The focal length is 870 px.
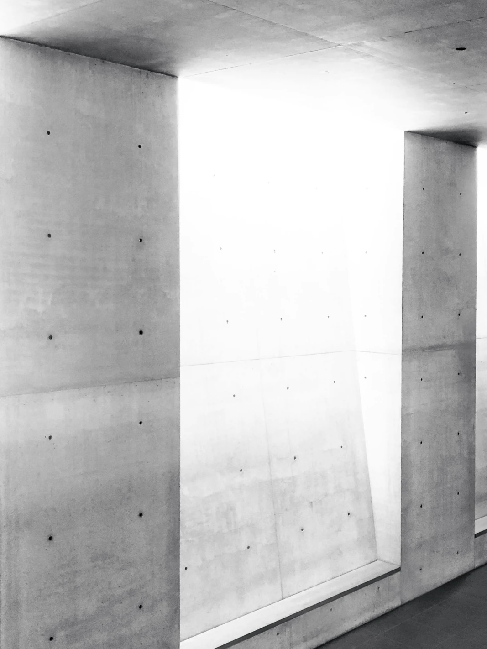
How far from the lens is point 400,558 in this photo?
9280 millimetres

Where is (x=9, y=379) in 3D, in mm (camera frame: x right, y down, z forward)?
(-1557, 367, 5805)

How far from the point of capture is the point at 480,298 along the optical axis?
488 inches

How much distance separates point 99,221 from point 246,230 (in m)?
2.73

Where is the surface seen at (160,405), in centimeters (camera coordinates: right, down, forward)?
(-64, 63, 677)

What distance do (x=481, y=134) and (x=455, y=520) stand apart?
4352 mm

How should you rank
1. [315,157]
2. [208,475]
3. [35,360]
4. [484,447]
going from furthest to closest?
[484,447] → [315,157] → [208,475] → [35,360]

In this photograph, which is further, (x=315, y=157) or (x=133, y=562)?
(x=315, y=157)

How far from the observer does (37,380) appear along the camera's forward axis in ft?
19.6

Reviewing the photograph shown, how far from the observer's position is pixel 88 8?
17.0 ft

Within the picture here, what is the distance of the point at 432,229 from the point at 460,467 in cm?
278

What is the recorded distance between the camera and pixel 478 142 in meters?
10.0

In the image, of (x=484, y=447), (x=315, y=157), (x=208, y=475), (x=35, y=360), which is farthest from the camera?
(x=484, y=447)

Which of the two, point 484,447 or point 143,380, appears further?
point 484,447

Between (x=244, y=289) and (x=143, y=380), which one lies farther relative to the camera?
(x=244, y=289)

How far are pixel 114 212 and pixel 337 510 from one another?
4492 millimetres

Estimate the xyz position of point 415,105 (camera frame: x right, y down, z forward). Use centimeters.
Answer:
(156, -199, 804)

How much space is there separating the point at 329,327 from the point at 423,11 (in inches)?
187

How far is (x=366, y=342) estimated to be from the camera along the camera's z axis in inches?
383

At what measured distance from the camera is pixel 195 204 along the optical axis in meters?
8.43

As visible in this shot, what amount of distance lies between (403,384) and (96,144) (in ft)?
15.0

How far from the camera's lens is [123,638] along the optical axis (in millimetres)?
6454

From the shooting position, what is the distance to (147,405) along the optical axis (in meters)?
6.68
